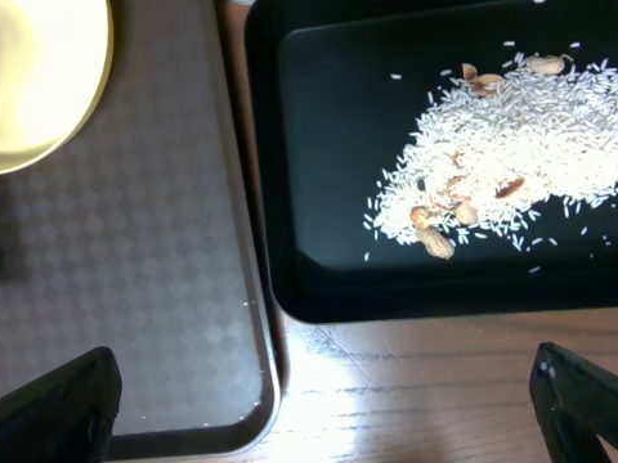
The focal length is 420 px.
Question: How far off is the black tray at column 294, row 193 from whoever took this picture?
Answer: Approximately 271 millimetres.

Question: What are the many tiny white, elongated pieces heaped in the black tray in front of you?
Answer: They look like grains of rice.

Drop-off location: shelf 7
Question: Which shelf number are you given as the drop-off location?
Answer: Shelf 7

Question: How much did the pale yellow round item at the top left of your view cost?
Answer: Can't tell from the photo.

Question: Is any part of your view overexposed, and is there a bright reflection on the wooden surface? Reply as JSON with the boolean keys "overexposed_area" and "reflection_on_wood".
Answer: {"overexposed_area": true, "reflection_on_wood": true}

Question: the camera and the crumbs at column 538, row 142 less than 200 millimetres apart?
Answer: Nope.

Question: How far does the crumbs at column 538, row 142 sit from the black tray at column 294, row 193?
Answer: Approximately 152 millimetres.

